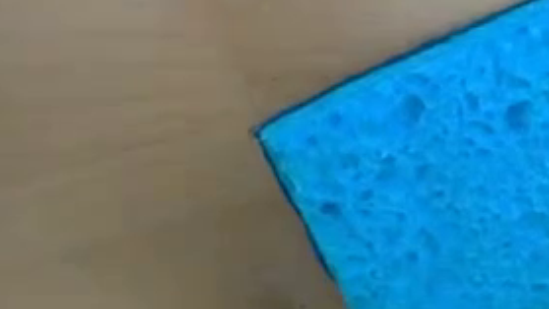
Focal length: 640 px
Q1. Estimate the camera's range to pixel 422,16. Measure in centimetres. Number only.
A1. 9.8

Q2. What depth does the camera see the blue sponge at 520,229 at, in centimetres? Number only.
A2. 9.3

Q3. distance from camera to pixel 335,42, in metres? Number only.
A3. 0.099

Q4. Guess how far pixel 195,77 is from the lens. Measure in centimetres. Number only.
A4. 10.0

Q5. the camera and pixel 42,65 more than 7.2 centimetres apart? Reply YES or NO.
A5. YES

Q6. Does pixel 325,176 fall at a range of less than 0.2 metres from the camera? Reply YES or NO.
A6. YES

